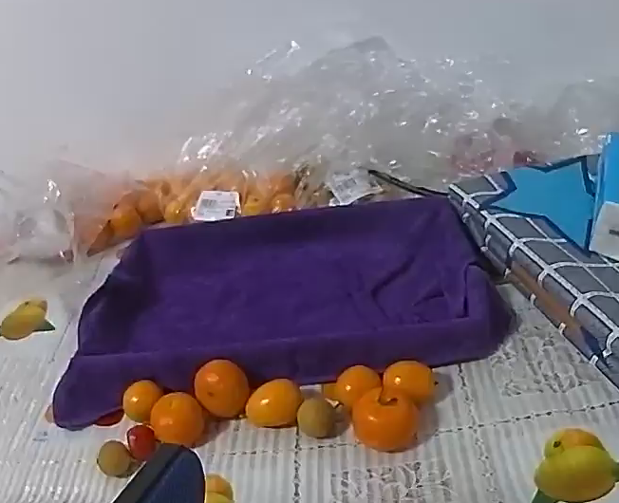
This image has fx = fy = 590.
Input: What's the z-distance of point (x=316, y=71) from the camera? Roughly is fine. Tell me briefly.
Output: That's 69 cm.
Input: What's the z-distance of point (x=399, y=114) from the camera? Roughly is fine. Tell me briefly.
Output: That's 67 cm.
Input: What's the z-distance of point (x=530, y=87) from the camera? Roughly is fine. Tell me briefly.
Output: That's 68 cm.
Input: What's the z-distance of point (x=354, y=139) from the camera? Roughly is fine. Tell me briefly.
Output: That's 68 cm.
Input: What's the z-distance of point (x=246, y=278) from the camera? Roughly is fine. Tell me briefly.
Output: That's 57 cm.
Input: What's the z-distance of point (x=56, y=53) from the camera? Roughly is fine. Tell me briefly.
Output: That's 70 cm.
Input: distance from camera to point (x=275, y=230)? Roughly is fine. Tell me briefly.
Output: Roughly 60 cm from the viewpoint.
